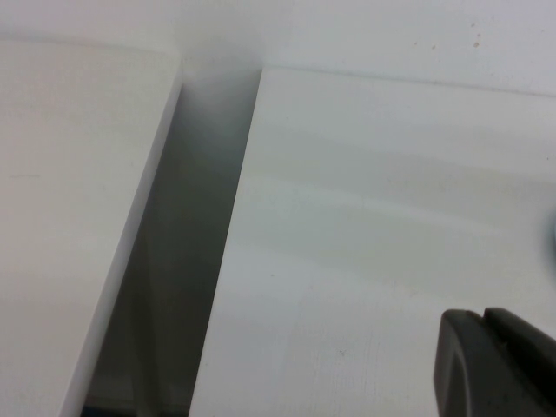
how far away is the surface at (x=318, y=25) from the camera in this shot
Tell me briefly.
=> Its depth is about 0.539 m.
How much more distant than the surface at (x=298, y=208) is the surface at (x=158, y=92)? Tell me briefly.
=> Around 0.117 m, I think.
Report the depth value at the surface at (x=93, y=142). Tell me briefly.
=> 0.432 m.
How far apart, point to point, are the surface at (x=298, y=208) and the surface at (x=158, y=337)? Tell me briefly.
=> I'd say 0.564 m.
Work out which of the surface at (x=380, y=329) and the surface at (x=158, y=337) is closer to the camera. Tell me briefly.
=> The closer one is the surface at (x=380, y=329).
